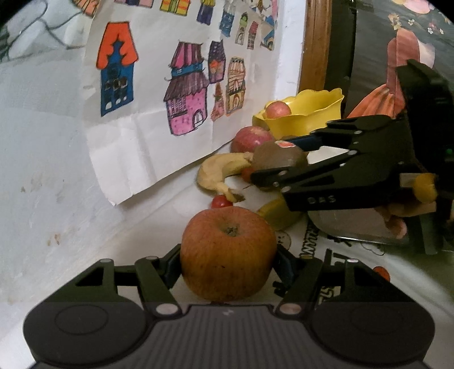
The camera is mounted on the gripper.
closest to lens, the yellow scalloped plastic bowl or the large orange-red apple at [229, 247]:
The large orange-red apple.
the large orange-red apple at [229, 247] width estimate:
5.9 cm.
